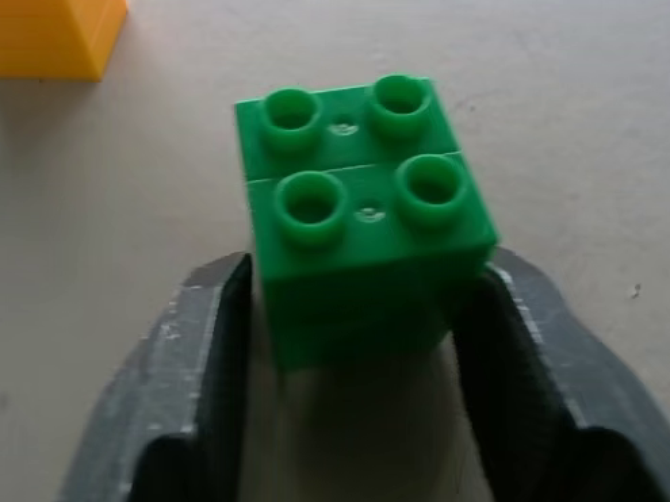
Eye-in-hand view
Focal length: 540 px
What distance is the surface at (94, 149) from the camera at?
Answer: 0.125 meters
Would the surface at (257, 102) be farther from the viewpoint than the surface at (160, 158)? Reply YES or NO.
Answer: NO
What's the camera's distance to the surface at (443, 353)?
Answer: 0.101 meters
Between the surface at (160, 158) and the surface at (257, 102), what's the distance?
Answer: 0.043 meters
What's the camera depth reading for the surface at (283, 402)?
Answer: 0.095 meters
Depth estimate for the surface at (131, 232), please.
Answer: 0.111 meters
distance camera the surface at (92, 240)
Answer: 0.109 meters
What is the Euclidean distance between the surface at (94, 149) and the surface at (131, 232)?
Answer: 0.029 meters
